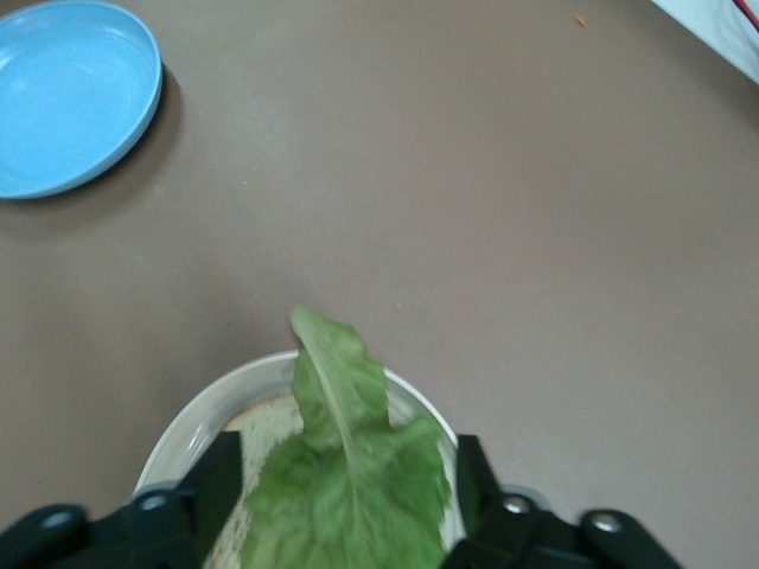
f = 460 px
Looking down the gripper's axis, how far ahead of the tips is the bread slice near [263, 417]? Give it in centimeters.
around 11.4 cm
Estimate how far the bread slice near [263, 417] sits to the left or right of the gripper tips. Give it in centimeters.
left by 6.1 cm
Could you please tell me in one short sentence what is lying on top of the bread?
A green lettuce leaf is lying on top of the bread.
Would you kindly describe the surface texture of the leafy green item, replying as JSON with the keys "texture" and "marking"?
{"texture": "wrinkled and ruffled", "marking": "a pale central rib"}
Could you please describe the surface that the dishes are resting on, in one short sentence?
The dishes are resting on a plain, flat, brownish-grey surface.
